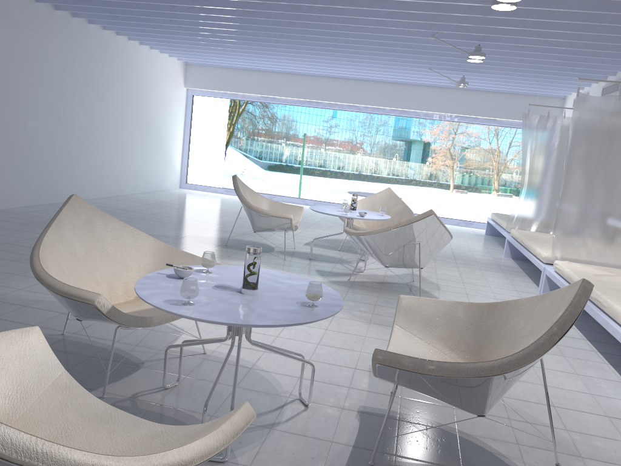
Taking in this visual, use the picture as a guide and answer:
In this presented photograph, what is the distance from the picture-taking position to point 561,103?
9266 millimetres

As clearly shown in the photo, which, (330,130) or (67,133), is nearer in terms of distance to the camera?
(67,133)

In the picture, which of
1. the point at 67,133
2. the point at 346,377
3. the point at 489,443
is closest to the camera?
the point at 489,443

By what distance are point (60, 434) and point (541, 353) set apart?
1.50 metres

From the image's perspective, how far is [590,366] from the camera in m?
3.30

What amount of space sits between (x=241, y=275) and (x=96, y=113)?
6.51 metres

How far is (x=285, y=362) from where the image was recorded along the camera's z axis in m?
2.83

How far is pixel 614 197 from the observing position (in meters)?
4.70

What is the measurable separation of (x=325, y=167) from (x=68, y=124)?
594 centimetres

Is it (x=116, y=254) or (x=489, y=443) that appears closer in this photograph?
(x=489, y=443)

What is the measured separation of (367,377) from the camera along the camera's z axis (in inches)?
109

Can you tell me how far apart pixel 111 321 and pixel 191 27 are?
5.87 m

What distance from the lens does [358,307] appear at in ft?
13.1

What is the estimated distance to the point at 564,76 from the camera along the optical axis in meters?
7.28

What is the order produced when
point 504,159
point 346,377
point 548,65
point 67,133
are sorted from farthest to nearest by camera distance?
point 504,159 → point 67,133 → point 548,65 → point 346,377

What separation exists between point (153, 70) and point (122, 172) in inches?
76.4

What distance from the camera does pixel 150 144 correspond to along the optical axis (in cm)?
960

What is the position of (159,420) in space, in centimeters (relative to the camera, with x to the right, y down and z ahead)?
(-60, 74, 212)

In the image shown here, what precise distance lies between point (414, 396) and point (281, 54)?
6.82 m

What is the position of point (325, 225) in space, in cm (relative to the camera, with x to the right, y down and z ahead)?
(22, -11, 810)

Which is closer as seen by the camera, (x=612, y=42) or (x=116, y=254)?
(x=116, y=254)

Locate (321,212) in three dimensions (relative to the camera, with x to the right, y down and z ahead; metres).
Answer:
(0.11, -0.20, 5.13)

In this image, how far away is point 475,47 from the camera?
219 inches
